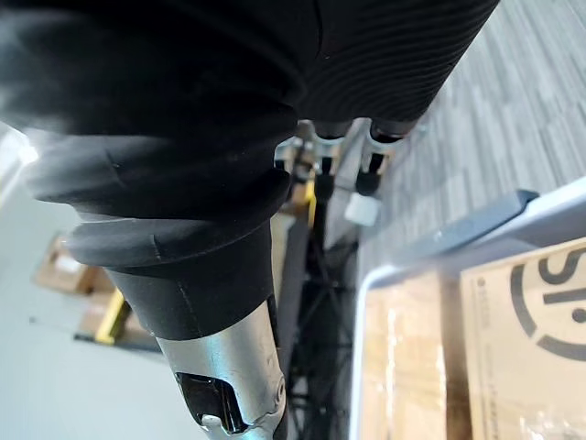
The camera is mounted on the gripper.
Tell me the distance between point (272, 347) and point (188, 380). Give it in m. about 0.025 m
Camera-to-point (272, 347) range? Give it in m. about 0.085 m
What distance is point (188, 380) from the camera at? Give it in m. about 0.076 m
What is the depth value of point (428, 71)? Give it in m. about 0.078 m
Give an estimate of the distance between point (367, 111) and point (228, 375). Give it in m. about 0.092 m
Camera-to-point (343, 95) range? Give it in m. about 0.086 m
